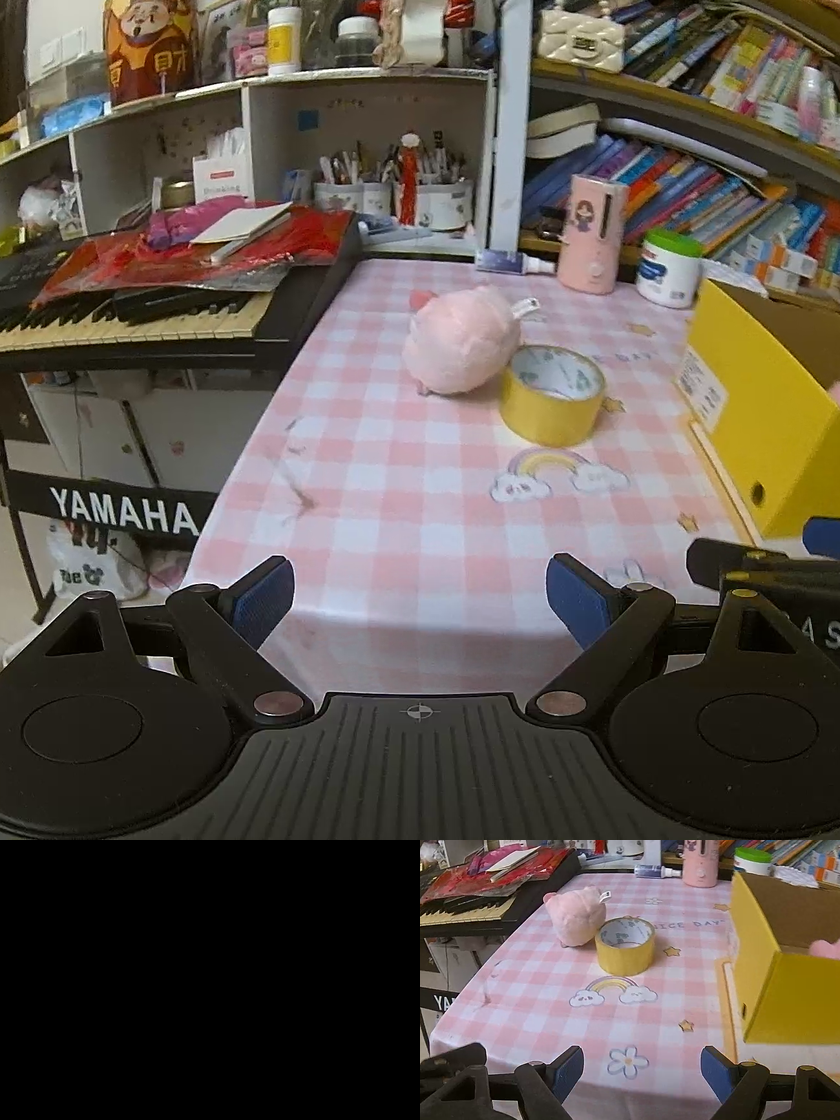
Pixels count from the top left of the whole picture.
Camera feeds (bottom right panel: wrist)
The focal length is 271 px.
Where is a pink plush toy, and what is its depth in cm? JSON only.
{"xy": [577, 913], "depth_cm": 34.0}
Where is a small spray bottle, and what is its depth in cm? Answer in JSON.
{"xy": [656, 871], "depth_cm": 64.3}
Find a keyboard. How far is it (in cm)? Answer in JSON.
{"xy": [444, 913], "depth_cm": 56.2}
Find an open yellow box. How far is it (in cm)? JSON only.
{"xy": [828, 996], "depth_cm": 21.4}
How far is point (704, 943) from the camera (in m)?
0.420
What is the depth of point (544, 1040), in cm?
28.4
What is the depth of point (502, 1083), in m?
0.078
